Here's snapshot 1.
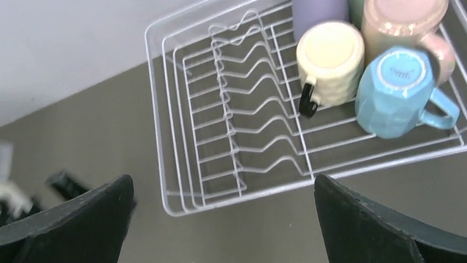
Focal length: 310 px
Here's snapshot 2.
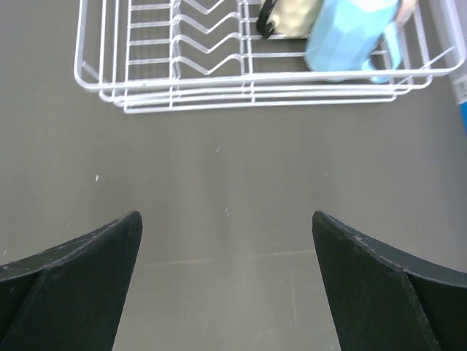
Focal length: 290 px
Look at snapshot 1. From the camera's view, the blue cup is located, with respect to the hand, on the right.
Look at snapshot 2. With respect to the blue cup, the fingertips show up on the left side of the frame.
